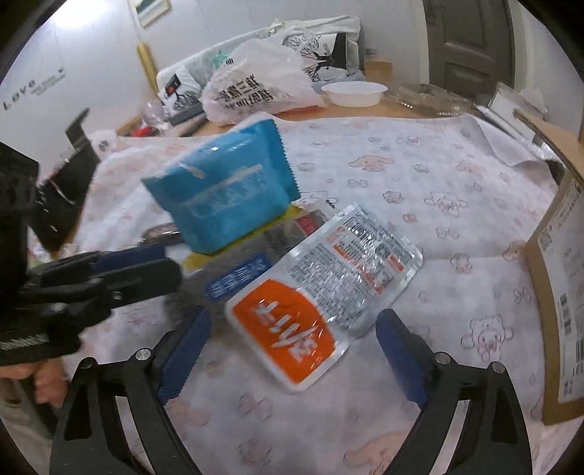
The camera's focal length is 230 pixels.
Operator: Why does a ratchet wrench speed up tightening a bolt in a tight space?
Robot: It turns the bolt in one direction and swings back freely, so you don't have to lift it off and reset it.
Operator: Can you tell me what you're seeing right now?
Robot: I see a table covered with a patterned cloth, with a few packaged items grouped between black gripper fingers, and a plastic bag and a white bowl farther back.
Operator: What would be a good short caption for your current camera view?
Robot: Black grippers around packaged goods on a patterned tablecloth.
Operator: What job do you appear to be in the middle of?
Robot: Handling packaged items on a table.
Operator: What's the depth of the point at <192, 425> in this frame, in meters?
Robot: 0.098
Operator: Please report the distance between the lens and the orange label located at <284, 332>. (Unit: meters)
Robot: 0.121
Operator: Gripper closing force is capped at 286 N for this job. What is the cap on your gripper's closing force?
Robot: 286 N
